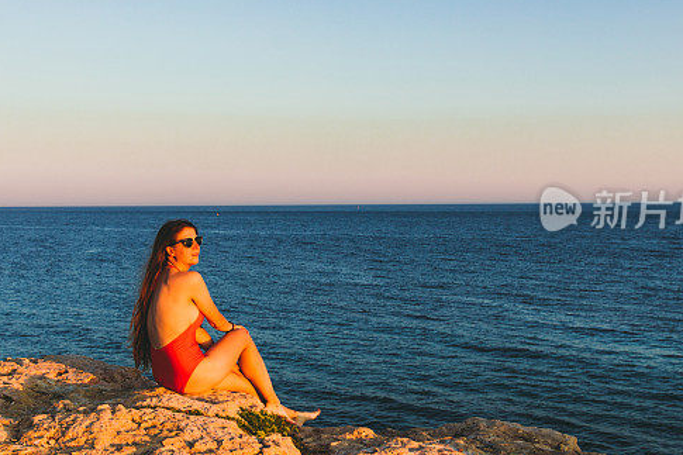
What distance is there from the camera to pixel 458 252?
81.0m

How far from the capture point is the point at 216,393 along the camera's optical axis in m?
8.77

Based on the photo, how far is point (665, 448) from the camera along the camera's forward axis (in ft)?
62.7

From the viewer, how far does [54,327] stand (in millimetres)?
33089

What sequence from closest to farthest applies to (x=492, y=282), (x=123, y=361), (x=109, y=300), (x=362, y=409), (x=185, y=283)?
(x=185, y=283), (x=362, y=409), (x=123, y=361), (x=109, y=300), (x=492, y=282)

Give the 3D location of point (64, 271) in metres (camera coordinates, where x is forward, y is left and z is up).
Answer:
(58.38, 26.88, -4.28)

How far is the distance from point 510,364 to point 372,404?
7.52 meters

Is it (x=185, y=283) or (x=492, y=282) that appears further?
(x=492, y=282)

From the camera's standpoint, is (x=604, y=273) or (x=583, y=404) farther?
(x=604, y=273)

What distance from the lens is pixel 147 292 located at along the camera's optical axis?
28.4ft

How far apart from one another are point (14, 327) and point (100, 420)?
30.0 m

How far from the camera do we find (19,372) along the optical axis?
1004 centimetres

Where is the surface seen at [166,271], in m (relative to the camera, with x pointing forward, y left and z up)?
(8.51, 2.44, -0.61)

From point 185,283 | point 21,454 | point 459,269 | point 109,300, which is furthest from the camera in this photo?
point 459,269

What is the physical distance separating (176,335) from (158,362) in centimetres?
63

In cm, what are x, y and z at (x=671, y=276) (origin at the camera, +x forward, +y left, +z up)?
(5503, -2741, -412)

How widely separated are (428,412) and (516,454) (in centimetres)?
1313

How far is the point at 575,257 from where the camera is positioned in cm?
7317

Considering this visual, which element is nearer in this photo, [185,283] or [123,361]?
[185,283]

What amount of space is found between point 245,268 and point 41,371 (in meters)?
52.1

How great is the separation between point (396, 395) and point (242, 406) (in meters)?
15.2

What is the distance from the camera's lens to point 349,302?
41322 mm

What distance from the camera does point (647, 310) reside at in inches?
1536
